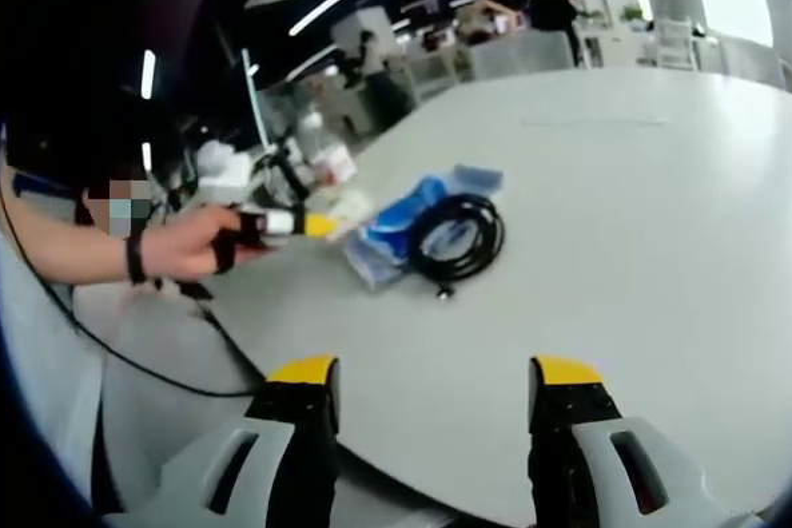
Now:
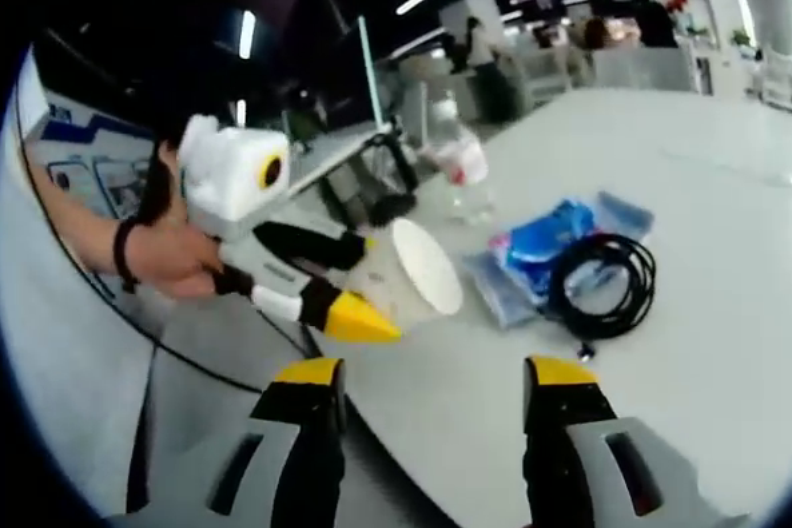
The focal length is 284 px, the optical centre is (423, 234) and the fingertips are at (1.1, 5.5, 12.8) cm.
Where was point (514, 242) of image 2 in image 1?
[380, 221]
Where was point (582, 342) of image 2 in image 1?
[440, 285]
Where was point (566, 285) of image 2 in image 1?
[424, 245]
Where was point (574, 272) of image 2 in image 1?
[431, 233]
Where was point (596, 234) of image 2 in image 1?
[446, 198]
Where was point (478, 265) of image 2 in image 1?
[350, 245]
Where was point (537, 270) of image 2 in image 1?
[398, 238]
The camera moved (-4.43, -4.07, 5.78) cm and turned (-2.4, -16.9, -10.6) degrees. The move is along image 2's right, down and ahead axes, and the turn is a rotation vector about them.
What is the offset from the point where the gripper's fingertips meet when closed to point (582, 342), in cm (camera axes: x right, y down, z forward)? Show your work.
In image 1: (440, 285)
Lens distortion: too large to triangulate
Depth by eye ≈ 18.7 cm
Right of the camera ≈ 12.6 cm
Down from the camera ≈ 8.6 cm
Offset = (right, down, depth) - fingertips = (12.6, 8.6, 18.7) - (1.1, 5.5, 12.8) = (11.5, 3.1, 5.9) cm
Between the fingers? no
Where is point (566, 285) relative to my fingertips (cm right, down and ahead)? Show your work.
In image 1: (424, 245)
Lens distortion: too large to triangulate
Depth by eye ≈ 23.8 cm
Right of the camera ≈ 13.4 cm
Down from the camera ≈ 4.8 cm
Offset = (right, down, depth) - fingertips = (13.4, 4.8, 23.8) - (1.1, 5.5, 12.8) = (12.3, -0.7, 11.0) cm
Between the fingers? no
